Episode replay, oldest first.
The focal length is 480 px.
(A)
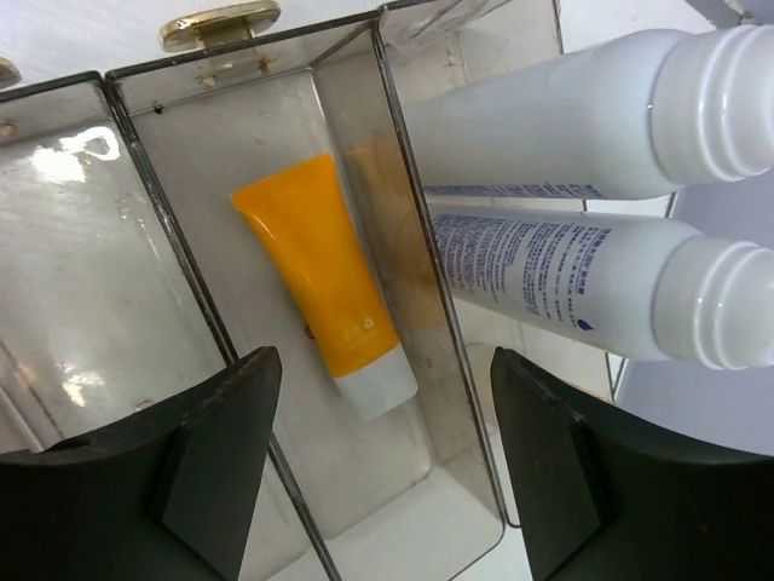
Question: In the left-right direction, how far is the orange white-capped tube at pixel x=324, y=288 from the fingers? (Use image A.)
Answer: 2.4 cm left.

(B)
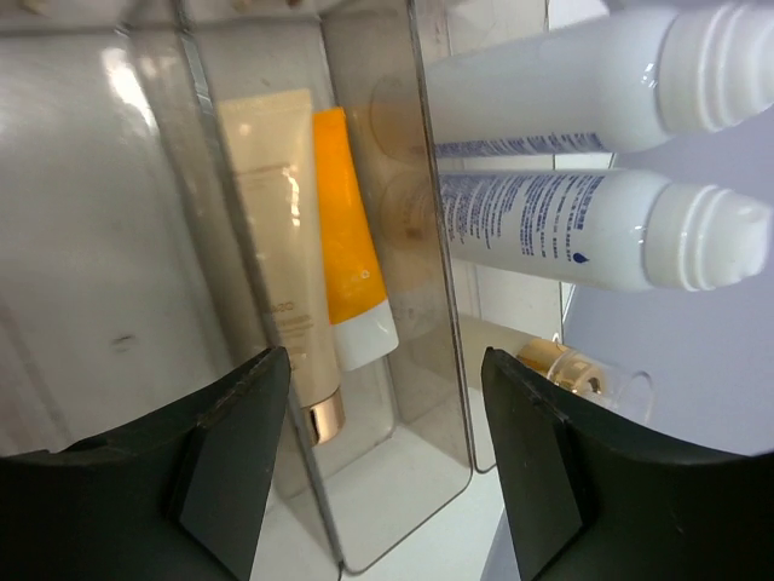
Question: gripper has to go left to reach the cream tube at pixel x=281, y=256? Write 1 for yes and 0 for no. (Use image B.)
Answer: 1

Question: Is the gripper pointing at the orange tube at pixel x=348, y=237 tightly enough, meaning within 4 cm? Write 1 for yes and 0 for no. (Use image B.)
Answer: 1

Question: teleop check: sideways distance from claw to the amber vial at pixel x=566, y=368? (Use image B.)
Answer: 7.9 cm right.

